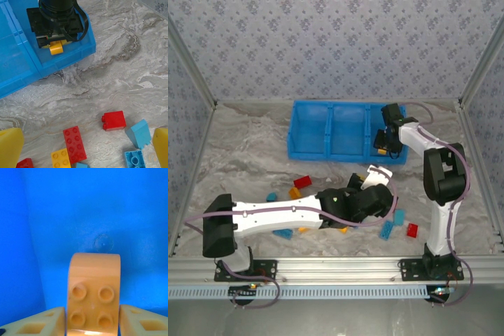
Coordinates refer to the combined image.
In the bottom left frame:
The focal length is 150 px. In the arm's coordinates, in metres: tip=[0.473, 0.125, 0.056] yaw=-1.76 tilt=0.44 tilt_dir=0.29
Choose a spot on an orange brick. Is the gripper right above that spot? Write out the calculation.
Orange brick: at (93, 294)
Where the gripper would land: (92, 312)
Offset right in the picture ≈ 0.003 m
Offset up in the picture ≈ 0.015 m
Picture right, in the arm's axes = (cos(yaw), sin(yaw)) = (cos(-1.76), sin(-1.76)) = (-0.188, -0.982)
Picture up, in the arm's axes = (-sin(yaw), cos(yaw)) = (0.982, -0.188)
Move = offset right × picture right + offset up × picture up = 0.003 × (-0.188, -0.982) + 0.015 × (0.982, -0.188) = (0.014, -0.006) m
Target = tip + move = (0.473, 0.125) + (0.014, -0.006) = (0.487, 0.119) m
Distance to move = √(0.014² + (-0.006)²) = 0.015 m
Lined up (within 0.02 m)? 0.015 < 0.02, so yes
